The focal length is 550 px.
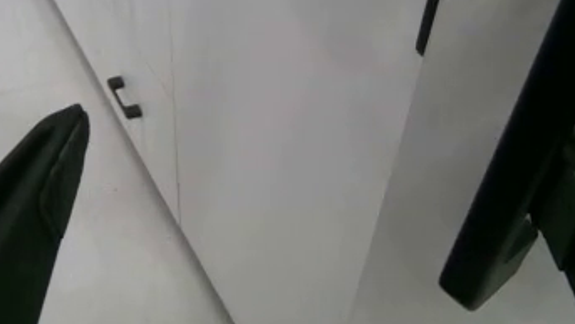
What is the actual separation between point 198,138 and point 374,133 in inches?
12.77

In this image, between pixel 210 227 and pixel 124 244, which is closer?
pixel 210 227

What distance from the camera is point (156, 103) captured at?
2.261 ft

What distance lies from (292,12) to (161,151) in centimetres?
44.1

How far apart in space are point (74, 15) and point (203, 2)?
670 millimetres

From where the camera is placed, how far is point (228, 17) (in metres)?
0.43

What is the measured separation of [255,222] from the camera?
51.1 cm

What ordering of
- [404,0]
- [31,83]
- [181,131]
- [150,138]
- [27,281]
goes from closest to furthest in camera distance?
[27,281] → [404,0] → [181,131] → [150,138] → [31,83]

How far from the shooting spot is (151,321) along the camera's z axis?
0.73 metres

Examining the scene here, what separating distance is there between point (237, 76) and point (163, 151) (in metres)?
0.31

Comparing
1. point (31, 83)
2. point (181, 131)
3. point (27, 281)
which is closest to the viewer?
point (27, 281)

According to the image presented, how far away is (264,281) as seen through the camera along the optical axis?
528 millimetres

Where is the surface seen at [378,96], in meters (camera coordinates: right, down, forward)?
(0.046, -0.034, 0.285)

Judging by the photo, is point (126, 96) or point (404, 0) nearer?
point (404, 0)

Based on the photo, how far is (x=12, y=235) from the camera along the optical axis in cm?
8.7

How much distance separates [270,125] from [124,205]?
533 mm

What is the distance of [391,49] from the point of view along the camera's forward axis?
0.26m

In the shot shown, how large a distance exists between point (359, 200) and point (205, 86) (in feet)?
0.81

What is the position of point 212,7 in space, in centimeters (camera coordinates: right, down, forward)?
(-6.4, -13.0, 45.4)

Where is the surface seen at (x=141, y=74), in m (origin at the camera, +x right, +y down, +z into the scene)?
(-0.196, -0.116, 0.720)

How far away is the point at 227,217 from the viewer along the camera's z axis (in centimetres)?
57.8

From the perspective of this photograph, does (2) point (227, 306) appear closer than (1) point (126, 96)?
Yes

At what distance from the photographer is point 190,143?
0.61m
